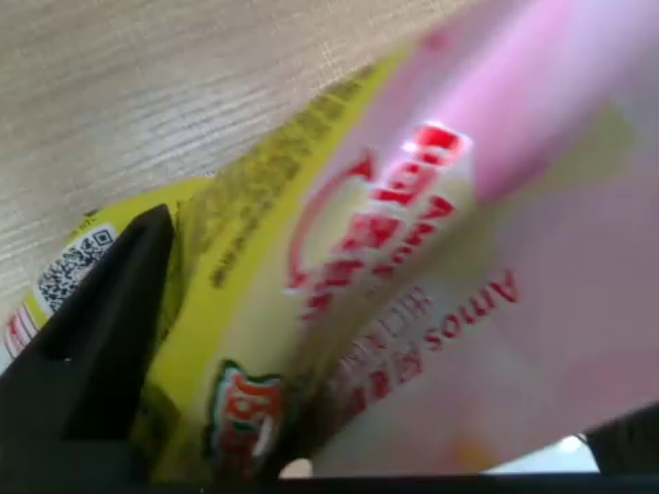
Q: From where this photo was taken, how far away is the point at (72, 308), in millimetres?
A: 81 millimetres
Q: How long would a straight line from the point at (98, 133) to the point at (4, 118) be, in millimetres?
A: 36 millimetres
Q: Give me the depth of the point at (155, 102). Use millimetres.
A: 185 millimetres
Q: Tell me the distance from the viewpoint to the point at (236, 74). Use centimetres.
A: 19.3 centimetres
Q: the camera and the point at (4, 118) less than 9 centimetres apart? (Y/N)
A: N
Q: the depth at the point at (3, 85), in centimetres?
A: 17.2 centimetres
